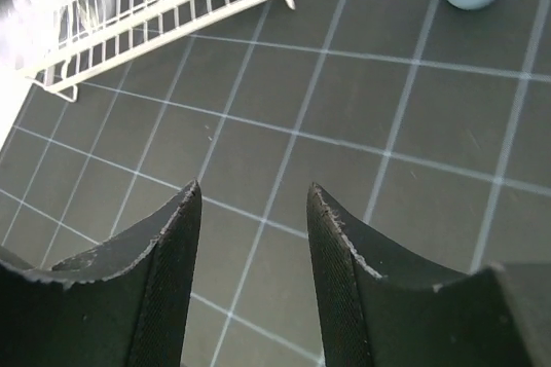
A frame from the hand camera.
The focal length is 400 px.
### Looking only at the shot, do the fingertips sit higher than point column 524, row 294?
Yes.

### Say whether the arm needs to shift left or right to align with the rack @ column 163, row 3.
Left.

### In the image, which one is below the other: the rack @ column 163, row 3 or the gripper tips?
The gripper tips.

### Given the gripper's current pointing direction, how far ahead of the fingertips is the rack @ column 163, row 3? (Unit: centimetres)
Approx. 35.4 cm.

